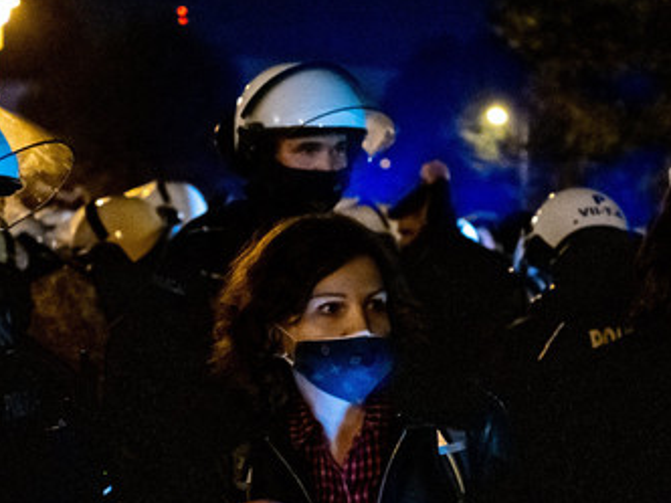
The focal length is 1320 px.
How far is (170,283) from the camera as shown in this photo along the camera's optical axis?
4508mm

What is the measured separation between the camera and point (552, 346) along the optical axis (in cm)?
381

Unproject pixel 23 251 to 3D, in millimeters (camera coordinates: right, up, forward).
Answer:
(-1804, -1, 7654)

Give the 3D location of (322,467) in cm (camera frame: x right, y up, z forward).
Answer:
(-3, -52, 313)

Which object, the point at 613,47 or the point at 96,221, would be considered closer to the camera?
the point at 96,221

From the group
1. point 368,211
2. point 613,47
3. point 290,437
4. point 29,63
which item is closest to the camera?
point 290,437

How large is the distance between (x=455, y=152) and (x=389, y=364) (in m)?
72.2

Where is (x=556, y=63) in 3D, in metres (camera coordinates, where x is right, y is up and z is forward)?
(3.81, 3.23, 22.96)

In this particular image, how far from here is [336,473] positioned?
313 centimetres

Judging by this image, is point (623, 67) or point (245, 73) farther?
point (245, 73)

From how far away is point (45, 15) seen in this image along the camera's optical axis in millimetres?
52521

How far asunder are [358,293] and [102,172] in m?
47.8

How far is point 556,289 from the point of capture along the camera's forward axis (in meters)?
4.86

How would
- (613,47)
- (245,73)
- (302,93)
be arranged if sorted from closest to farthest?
1. (302,93)
2. (613,47)
3. (245,73)

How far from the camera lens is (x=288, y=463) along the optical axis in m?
3.11

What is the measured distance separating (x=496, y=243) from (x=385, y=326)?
11289 millimetres

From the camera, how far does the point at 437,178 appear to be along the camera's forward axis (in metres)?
8.75

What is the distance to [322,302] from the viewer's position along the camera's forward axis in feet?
11.0

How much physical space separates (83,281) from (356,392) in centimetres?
490

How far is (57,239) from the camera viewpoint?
670 inches

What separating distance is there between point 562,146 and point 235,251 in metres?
20.6

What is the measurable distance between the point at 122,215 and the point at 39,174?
6.20 m

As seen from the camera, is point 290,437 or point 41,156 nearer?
point 290,437
